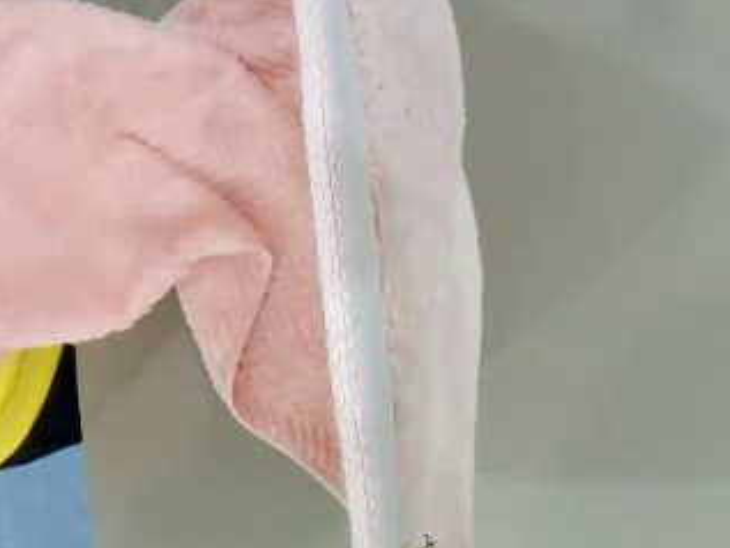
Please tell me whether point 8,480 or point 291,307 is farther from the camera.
Point 8,480

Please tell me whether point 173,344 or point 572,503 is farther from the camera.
Point 173,344

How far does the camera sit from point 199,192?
49.7 cm

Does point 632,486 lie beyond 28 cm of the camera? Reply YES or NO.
YES

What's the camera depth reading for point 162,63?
47.7 cm

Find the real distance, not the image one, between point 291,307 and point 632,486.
23.0 cm

